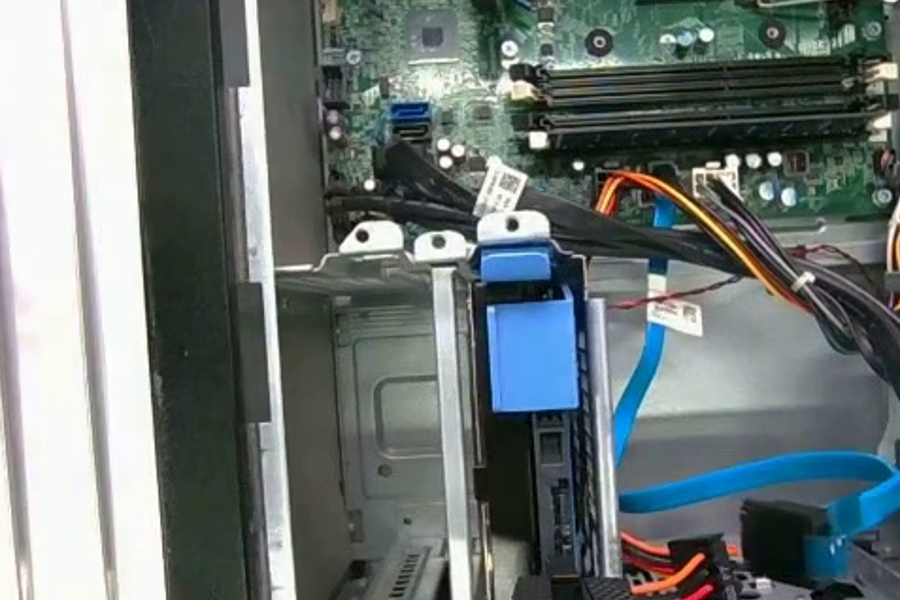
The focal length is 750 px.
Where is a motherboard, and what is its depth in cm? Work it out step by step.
Location: (555, 21)
Edges: (319, 41), (885, 41)
Span in pixels = 885 - 319 = 566 px
True span ≈ 24.5 cm
Depth = focal length · true span / span in pixels = 750 · 24.5 / 566 = 32.5 cm
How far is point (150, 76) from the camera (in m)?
0.16
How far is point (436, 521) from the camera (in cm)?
33.4
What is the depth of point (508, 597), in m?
0.19
